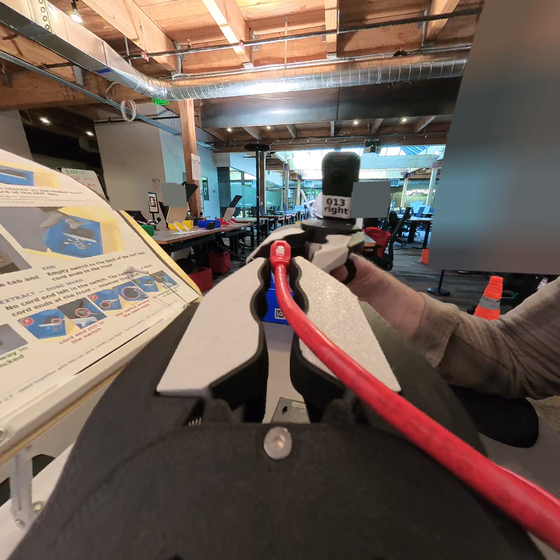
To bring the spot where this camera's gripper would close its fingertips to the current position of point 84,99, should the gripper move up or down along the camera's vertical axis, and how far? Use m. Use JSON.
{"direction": "up", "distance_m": 3.338}

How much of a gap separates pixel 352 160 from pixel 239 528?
11.75 inches

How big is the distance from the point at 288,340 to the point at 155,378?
20.25 inches

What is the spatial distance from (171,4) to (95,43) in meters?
1.09

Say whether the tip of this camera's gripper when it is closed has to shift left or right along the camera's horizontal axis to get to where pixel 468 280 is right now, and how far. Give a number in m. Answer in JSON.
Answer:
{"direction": "right", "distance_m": 2.795}

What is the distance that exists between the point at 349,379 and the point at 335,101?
4.79m

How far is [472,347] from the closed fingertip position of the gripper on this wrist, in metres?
0.40

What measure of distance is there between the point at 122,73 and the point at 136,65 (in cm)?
121.0

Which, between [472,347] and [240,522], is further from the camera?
[472,347]

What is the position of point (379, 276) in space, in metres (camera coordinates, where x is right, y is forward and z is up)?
(0.148, 0.349, 0.006)

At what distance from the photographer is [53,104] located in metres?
4.56

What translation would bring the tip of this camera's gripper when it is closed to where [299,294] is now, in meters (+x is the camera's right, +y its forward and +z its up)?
(0.008, -0.044, -0.017)

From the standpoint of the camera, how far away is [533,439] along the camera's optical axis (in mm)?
317

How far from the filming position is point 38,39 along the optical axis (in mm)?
2399

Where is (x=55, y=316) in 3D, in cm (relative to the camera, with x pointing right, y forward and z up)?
(-20.6, 21.6, -3.4)

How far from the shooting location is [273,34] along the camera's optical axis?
11.195ft

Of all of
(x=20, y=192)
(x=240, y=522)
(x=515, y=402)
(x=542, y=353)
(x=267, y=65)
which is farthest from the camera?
(x=267, y=65)

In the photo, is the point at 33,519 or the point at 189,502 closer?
the point at 189,502

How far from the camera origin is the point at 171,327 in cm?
8.2

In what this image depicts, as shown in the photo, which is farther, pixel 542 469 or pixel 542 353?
pixel 542 353

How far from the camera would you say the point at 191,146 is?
165.95 inches

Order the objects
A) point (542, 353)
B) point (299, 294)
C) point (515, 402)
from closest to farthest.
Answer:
1. point (299, 294)
2. point (542, 353)
3. point (515, 402)

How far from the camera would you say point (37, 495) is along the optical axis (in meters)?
0.26

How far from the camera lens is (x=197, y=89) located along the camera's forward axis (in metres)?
3.58

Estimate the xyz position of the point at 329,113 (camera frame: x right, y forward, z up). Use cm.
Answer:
(81.5, 384.9, 272.1)

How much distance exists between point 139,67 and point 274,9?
244.8 centimetres

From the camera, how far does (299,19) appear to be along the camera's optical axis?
3178 millimetres
